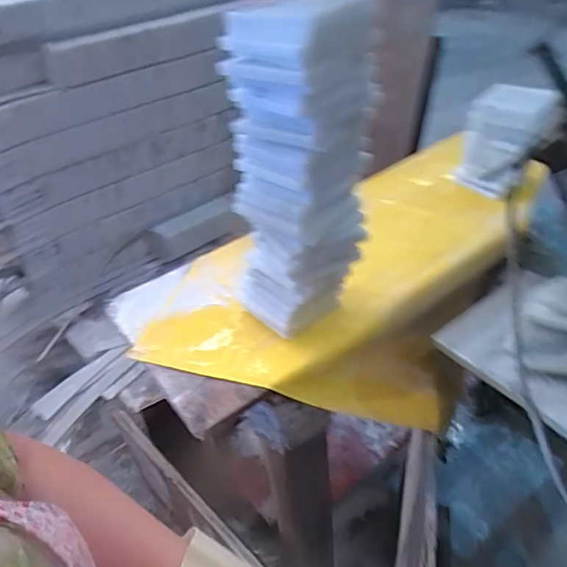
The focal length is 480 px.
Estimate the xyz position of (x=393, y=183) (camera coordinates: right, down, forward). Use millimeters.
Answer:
(220, -200, 974)

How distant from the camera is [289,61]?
1.342 ft

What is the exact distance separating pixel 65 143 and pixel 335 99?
1308 millimetres

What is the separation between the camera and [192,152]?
1753 millimetres

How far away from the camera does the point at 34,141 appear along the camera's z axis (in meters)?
1.440

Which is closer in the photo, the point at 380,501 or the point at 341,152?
the point at 341,152

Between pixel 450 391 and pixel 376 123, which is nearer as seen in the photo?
pixel 450 391

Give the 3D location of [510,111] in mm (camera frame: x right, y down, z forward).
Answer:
(384, -291, 833)

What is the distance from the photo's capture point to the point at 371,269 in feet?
2.766

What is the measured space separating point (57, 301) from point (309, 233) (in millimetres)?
1336

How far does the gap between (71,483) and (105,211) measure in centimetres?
142.8

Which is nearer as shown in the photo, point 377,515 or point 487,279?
point 487,279

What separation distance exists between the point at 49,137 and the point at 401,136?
3.521 ft

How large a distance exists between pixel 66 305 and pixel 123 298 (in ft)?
3.149

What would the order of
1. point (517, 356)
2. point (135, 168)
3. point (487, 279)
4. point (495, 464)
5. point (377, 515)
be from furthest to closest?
point (135, 168) → point (495, 464) → point (377, 515) → point (487, 279) → point (517, 356)

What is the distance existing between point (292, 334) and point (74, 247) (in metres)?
1.208

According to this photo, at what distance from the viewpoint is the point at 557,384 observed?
2.145ft

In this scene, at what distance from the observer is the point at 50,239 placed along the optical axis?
4.954ft

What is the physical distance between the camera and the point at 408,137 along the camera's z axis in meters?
1.381

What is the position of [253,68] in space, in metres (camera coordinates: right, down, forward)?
(-0.028, -0.196, 0.441)

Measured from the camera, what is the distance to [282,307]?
2.051 feet

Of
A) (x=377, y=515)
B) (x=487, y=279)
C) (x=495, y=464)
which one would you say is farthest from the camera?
(x=495, y=464)

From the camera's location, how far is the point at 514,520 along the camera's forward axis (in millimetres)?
1185
